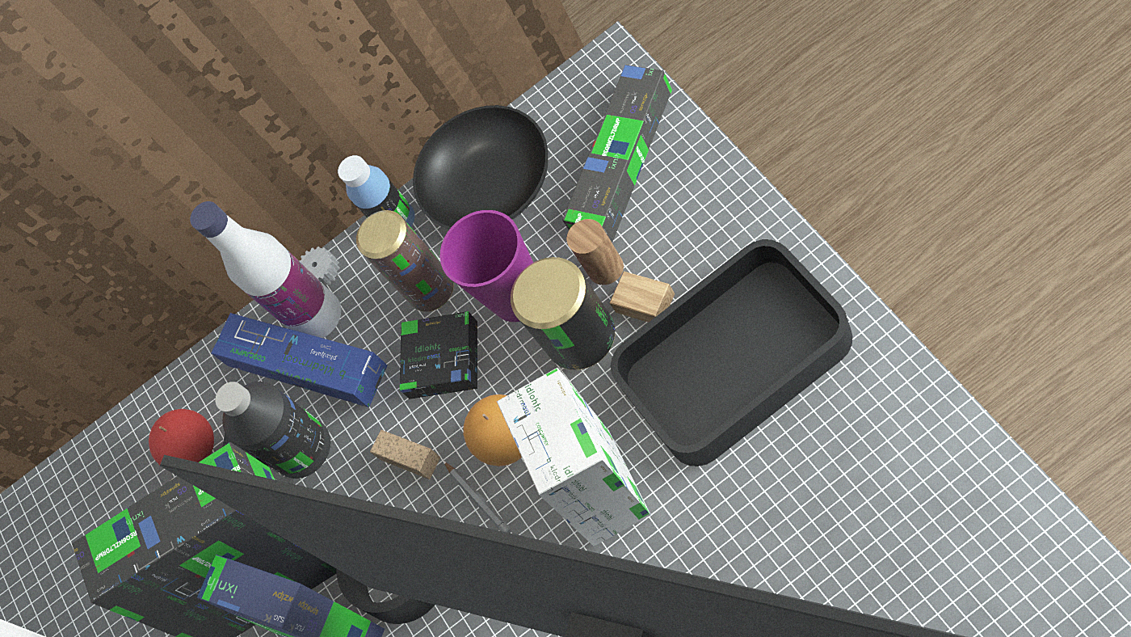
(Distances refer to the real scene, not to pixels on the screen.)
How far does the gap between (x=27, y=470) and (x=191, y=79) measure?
67.2 cm

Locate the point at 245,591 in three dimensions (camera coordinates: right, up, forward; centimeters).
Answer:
(-27.6, -23.5, 123.6)

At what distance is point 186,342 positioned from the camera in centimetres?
200.4

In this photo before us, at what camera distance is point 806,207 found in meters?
2.275

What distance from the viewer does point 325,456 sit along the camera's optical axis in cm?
146.8

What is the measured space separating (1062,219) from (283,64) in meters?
1.162

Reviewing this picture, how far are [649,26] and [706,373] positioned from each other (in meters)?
1.272

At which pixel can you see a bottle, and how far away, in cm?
(273,428), 138.1 cm

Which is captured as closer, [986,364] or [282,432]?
[282,432]

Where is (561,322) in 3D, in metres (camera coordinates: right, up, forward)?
(-0.003, -0.003, 1.328)

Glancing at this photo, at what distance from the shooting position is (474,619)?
1350 millimetres

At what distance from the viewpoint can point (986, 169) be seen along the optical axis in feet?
7.239

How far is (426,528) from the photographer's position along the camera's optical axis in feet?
2.914

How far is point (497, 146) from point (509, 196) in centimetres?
6.6

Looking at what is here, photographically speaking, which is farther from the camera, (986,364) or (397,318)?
(986,364)

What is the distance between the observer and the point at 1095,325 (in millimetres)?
2055

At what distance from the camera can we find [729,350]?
1379mm

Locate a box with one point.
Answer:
[405, 454]

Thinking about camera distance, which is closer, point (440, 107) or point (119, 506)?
point (119, 506)
